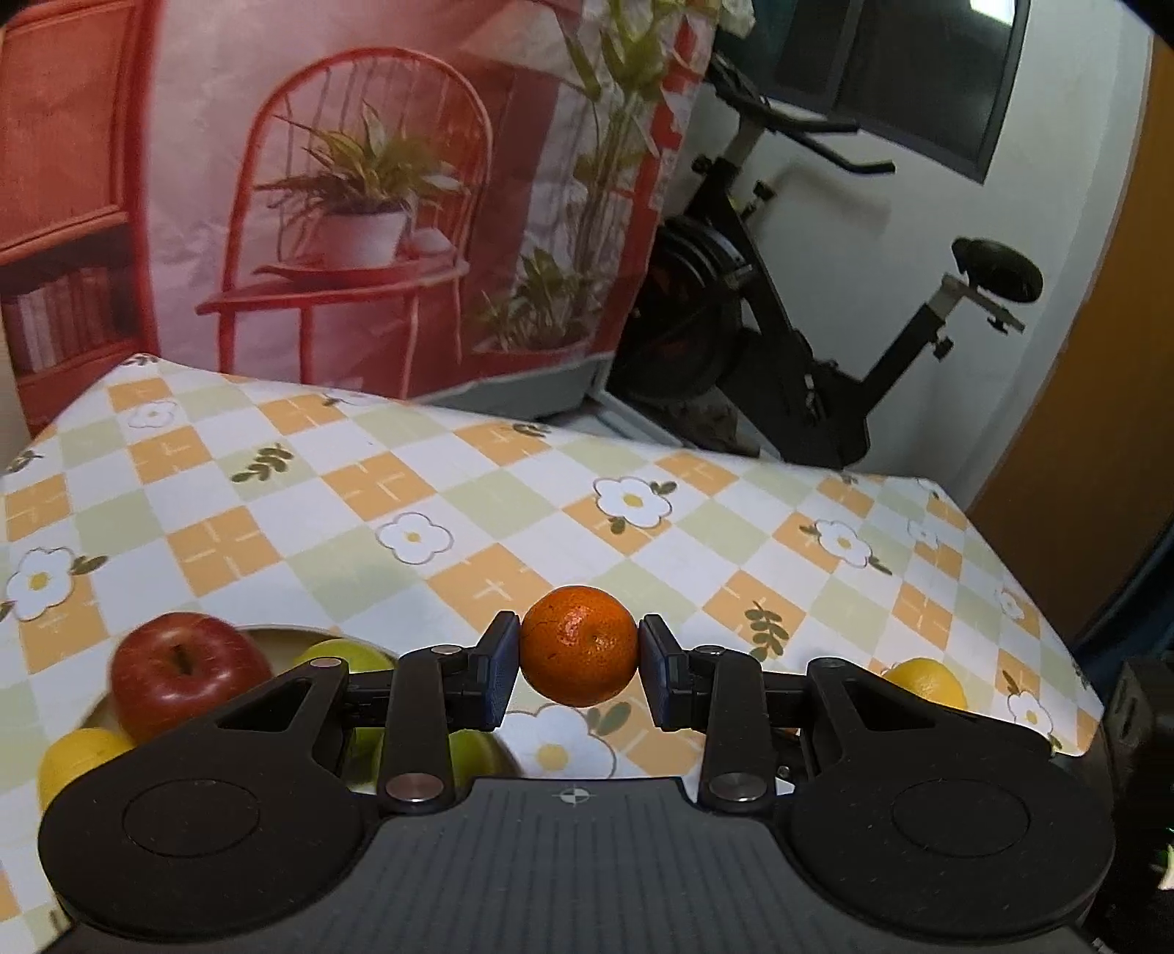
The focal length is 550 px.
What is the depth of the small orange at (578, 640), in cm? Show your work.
True size ≈ 3.4 cm
Edge pixels: (578, 585), (578, 707)
Apparent size = 707 - 585 = 122 px
Depth = focal length · true size / apparent size = 550 · 3.4 / 122 = 15.3 cm
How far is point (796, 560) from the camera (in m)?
0.374
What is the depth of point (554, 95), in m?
0.743
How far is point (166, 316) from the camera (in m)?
0.523
